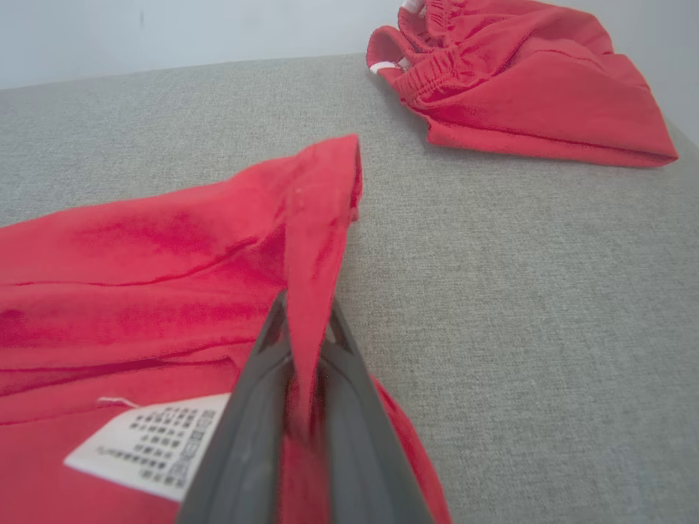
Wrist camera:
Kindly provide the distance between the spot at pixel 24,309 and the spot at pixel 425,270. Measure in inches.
6.7 inches
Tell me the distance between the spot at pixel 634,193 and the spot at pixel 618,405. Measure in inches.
5.1 inches
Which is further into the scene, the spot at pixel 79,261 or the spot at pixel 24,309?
the spot at pixel 79,261
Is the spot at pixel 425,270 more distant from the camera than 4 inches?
yes
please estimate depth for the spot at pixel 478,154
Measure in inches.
8.7 inches
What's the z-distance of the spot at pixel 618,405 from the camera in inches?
5.3 inches
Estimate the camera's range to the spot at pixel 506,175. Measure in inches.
8.3 inches
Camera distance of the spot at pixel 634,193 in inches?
8.3 inches
